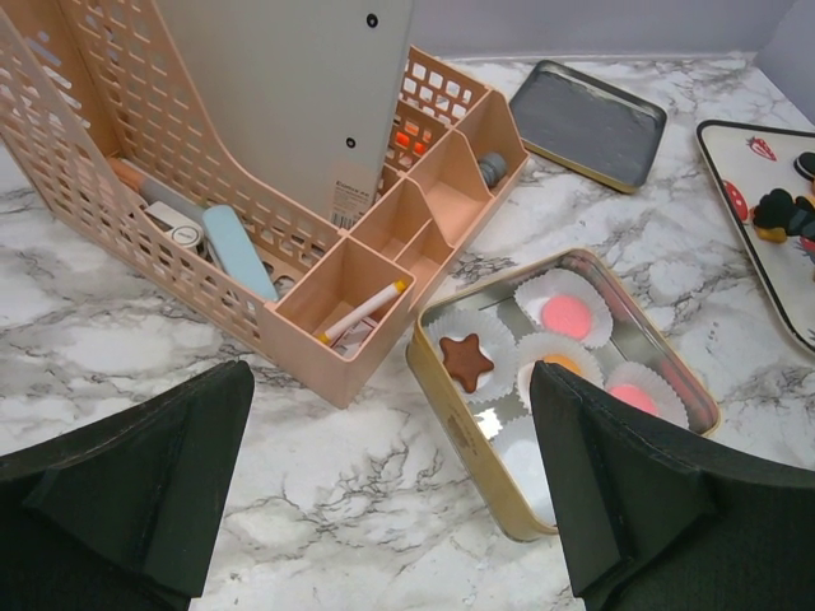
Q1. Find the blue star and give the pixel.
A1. I'd need a view that shows the blue star, and this one doesn't.

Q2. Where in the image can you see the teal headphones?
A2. This photo doesn't show any teal headphones.

Q3. Do you have the brown star in sight? Write 1 for yes and 0 for no.
A3. 1

Q4. Find a gold tin and give the pixel.
A4. (446,400)

